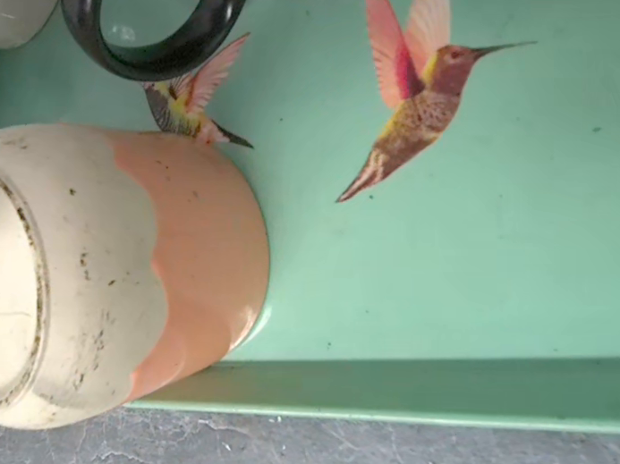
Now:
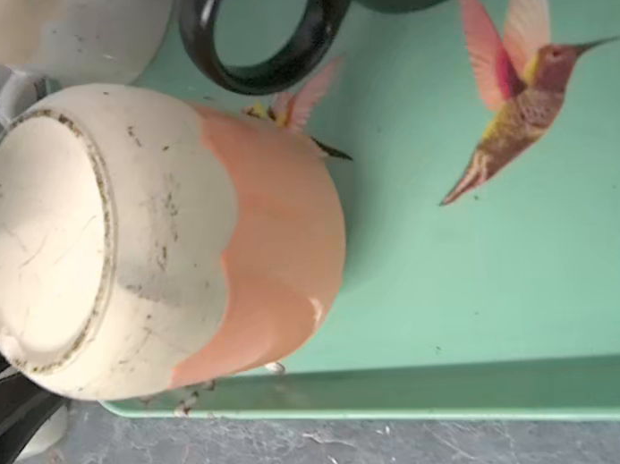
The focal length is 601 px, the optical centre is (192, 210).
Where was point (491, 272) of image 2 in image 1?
[383, 272]
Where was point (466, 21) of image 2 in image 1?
[369, 13]
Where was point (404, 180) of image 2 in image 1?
[304, 172]
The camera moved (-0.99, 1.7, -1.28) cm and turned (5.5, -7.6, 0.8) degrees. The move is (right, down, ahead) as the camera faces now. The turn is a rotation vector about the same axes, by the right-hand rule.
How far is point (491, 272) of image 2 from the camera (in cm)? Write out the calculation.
In image 1: (383, 272)
Lens distortion: small
Without the rotation = (383, 272) rotated by (-5.5, 7.6, -0.8) degrees = (480, 333)
Disparity in y = 333 − 272 = 61 px
Pixels from centre = 333 − 210 = 123 px
Depth = (focal length × move down − pixels from centre × move ahead) ÷ disparity = (601 × 1.7 − 123 × (-1.28)) ÷ 61 = (1021.7 − (-157.44)) ÷ 61 = 1179.14 ÷ 61 = 19.3 cm
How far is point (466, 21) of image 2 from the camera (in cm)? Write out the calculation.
In image 1: (369, 13)
Lens distortion: small, but non-square pixels can throw off triangulation
Depth ≈ 20.1 cm
